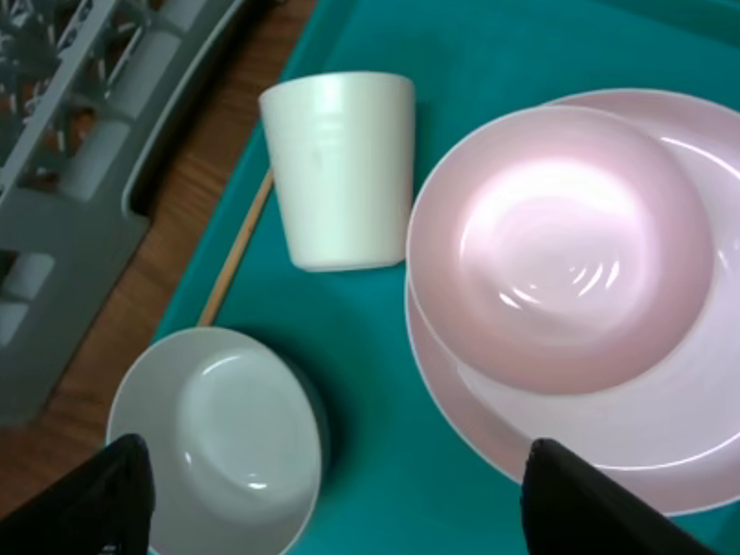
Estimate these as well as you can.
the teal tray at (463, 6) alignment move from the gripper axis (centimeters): right: 6.7 and up: 5.9
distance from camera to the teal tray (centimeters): 31.5
